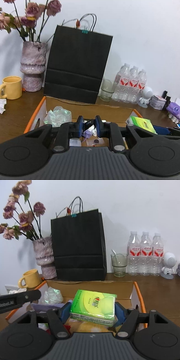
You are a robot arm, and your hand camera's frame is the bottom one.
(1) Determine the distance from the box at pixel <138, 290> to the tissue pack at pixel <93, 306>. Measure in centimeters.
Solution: 17.6 centimeters
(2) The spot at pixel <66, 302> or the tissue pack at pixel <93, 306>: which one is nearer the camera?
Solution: the tissue pack at pixel <93, 306>
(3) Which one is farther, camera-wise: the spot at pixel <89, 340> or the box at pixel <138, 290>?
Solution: the box at pixel <138, 290>
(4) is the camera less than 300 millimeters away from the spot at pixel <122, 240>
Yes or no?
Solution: no
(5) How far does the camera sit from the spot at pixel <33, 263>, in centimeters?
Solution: 70.8 centimeters
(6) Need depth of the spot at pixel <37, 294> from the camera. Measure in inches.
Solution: 5.1 inches
